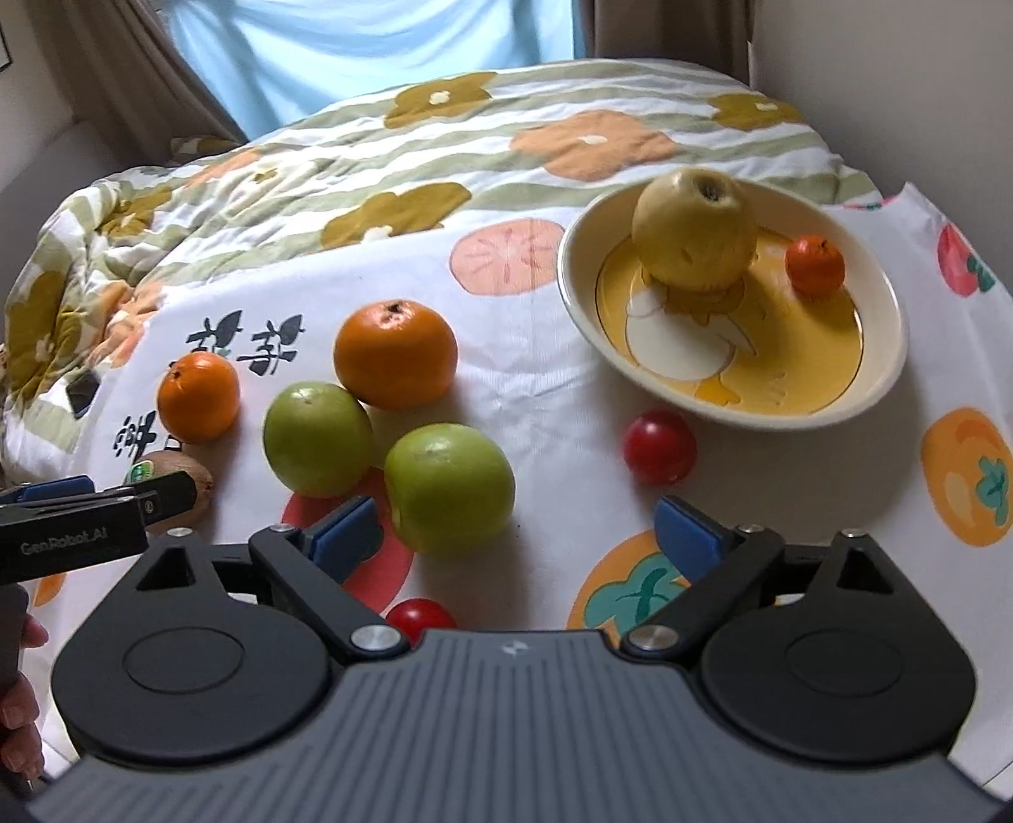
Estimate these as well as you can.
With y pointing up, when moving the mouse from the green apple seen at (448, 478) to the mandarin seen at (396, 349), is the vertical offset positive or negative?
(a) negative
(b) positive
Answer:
b
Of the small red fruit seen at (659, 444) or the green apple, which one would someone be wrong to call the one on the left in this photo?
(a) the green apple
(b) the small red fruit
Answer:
b
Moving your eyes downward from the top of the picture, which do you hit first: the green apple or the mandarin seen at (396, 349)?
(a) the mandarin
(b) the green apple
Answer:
a
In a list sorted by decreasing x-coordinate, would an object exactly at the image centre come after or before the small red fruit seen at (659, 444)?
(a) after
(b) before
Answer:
a
